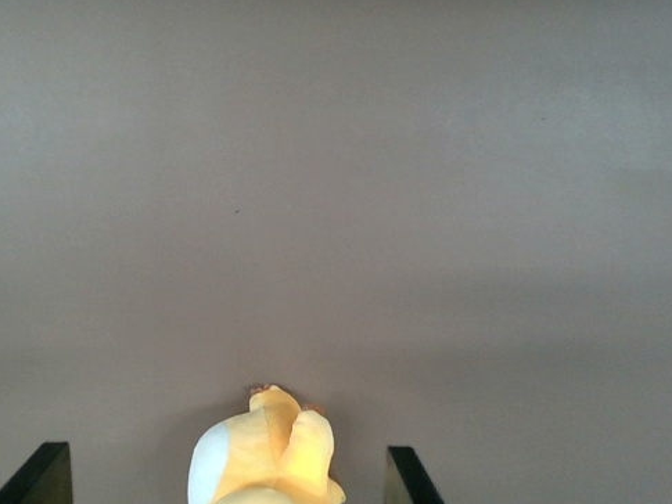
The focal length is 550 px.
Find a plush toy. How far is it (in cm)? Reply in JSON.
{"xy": [262, 495], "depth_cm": 41.2}
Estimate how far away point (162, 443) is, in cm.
55.9
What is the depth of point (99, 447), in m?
0.56
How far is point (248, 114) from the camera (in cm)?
52.0
